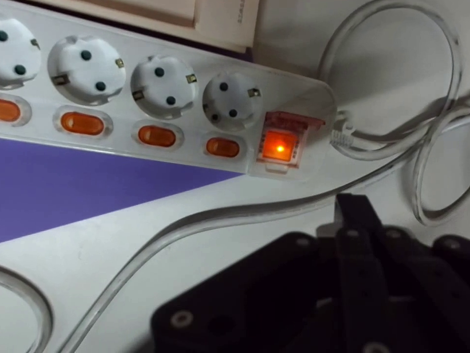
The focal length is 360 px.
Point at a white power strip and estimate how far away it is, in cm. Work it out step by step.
Location: (209, 111)
Opposite edges: (140, 157), (157, 39)
Apparent size = sqrt((157 - 140)^2 + (157 - 39)^2) = 119 px
Actual size: about 7.3 cm
Depth = focal length * actual size / apparent size = 360 * 7.3 / 119 = 22.1 cm
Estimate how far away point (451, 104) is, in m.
0.33
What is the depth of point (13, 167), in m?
0.24
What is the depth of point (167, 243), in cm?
28.1
